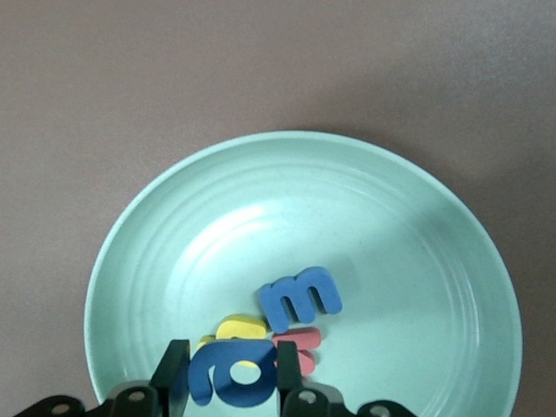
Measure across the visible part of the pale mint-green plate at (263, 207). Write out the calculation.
Physical size ≈ 18.7 cm
Edges: (102, 248), (518, 317)
Size in the image = √((518 − 102)² + (317 − 248)²) = 422 px
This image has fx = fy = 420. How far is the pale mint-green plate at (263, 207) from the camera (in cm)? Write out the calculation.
Distance = focal length × physical size / size in the image = 420 × 18.7 / 422 = 18.6 cm
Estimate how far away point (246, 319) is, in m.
0.210
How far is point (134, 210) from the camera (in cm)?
19.1
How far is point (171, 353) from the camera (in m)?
0.146
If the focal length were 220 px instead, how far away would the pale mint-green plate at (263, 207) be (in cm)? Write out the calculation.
Distance = focal length × physical size / size in the image = 220 × 18.7 / 422 = 9.7 cm
